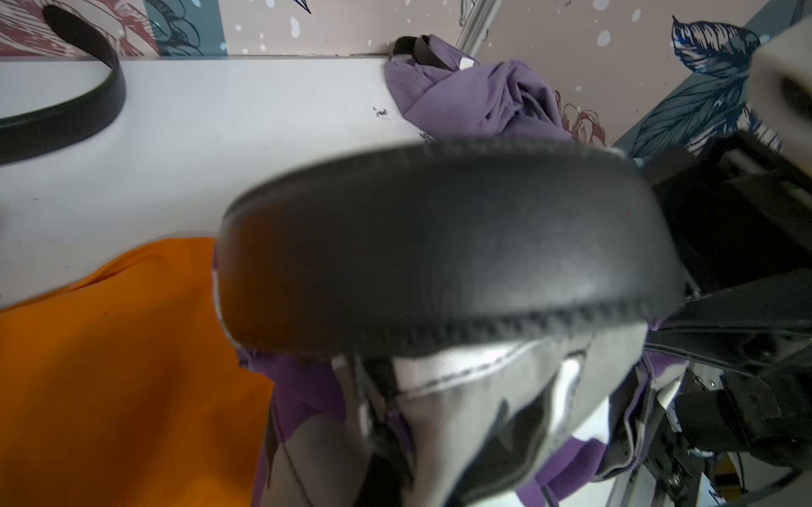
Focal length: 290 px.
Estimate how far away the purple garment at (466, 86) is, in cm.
51.6
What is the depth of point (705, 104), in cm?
46.7
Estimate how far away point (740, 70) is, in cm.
42.7
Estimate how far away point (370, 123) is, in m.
0.472
